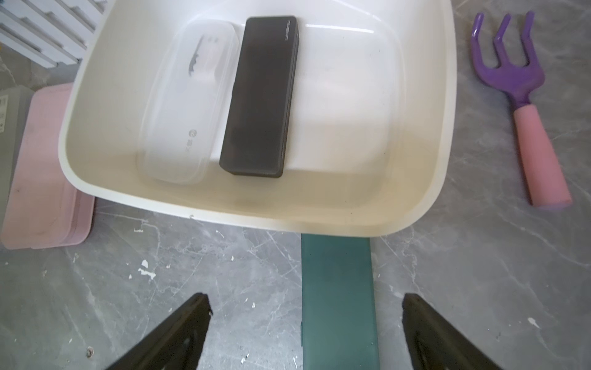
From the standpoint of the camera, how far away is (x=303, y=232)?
0.165m

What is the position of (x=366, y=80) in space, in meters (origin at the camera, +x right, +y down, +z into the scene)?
(0.085, -0.126, 0.266)

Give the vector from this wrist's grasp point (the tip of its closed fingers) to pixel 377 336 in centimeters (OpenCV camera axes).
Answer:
(7.1, 8.0, 9.7)

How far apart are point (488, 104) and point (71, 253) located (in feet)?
1.782

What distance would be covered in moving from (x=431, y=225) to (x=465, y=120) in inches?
4.93

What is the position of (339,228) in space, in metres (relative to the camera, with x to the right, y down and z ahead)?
(0.031, 0.031, 0.162)

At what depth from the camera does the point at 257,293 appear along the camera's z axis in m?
0.232

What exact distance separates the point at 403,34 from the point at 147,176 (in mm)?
348

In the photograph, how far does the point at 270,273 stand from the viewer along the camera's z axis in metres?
0.235

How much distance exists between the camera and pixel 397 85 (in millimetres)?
257

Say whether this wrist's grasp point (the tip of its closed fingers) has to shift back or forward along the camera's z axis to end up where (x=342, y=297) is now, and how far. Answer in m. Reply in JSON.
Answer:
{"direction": "forward", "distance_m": 0.105}

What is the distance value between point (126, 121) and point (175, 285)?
19.4 cm

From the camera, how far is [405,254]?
0.224 metres

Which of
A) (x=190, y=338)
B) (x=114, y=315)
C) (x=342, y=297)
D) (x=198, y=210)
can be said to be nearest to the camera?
(x=190, y=338)

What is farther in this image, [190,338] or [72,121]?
[72,121]

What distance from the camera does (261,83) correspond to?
25.4 cm

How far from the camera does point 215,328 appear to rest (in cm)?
22.9

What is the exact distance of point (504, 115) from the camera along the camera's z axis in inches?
9.50

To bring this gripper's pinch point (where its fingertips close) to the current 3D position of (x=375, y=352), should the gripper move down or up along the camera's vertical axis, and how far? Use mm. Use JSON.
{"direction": "down", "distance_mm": 90}

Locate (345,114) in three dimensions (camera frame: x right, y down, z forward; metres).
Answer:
(0.058, -0.083, 0.260)

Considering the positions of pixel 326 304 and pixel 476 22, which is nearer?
pixel 326 304

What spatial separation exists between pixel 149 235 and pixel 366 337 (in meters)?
0.268

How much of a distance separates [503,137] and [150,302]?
444 mm

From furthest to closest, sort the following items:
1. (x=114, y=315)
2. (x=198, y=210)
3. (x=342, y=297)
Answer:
(x=114, y=315) → (x=342, y=297) → (x=198, y=210)

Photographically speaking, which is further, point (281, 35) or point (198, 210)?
point (281, 35)

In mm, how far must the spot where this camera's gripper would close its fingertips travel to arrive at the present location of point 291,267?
143

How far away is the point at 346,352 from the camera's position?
19.0cm
